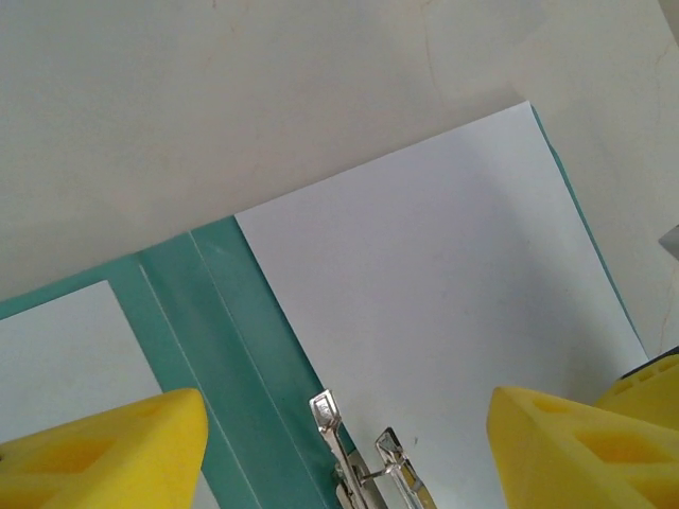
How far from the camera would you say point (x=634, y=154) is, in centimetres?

32.3

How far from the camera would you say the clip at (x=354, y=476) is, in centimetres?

16.1

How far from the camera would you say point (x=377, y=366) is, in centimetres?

17.7

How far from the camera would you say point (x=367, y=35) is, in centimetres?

21.5

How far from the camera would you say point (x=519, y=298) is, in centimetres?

22.7

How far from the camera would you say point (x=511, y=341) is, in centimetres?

21.8

